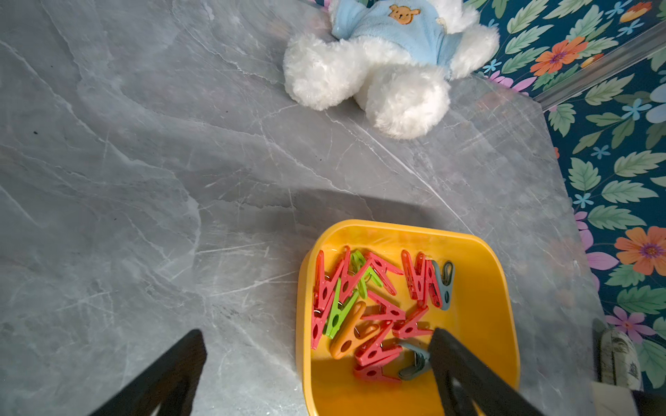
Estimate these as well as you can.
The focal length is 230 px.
Quick check: fingertips to the red clothespin located at (x=392, y=312), along the approach axis, how far? No need to be exact. Answer in a sentence. -> I'd say 130 mm.
Tell me the along-axis distance from the gripper's tips to the green peg located at (x=336, y=318). No need to be exact. Tell me briefly. -> Roughly 107 mm ahead of the tips.
teleop check: sideways distance from claw to the green peg located at (x=336, y=318)? No need to be exact. Answer in a sentence. -> It's 15 mm right.
lateral offset of the red clothespin located at (x=392, y=312) from the gripper fingers? No need to be exact. Tell me briefly. -> 82 mm right, roughly.
